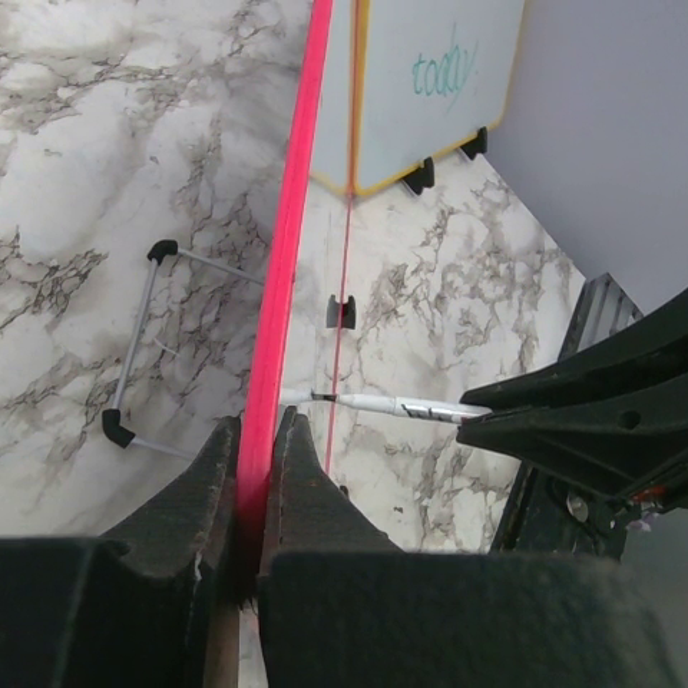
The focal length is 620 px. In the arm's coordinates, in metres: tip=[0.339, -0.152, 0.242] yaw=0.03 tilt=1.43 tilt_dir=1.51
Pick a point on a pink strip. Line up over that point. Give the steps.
Pink strip: at (281, 265)
Where the gripper would land: (41, 579)
Error right in the picture ≈ -0.011 m (measured parallel to the ground, though from here the point appears right of the landing spot)
Error up in the picture ≈ 0.024 m
Picture right, in the arm's axes = (cos(yaw), sin(yaw)) = (cos(0.03), sin(0.03)) = (1.000, 0.030)
Picture up, in the arm's axes = (-sin(yaw), cos(yaw)) = (-0.030, 1.000)
Move = error right × picture right + error up × picture up = -0.011 × (1.000, 0.030) + 0.024 × (-0.030, 1.000) = (-0.012, 0.024) m
Target = tip + move = (0.339, -0.152) + (-0.012, 0.024) = (0.327, -0.128) m
Length of the move = √((-0.012)² + 0.024²) = 0.027 m
Lined up before moving (within 0.02 m)? 0.027 ≥ 0.02, so no
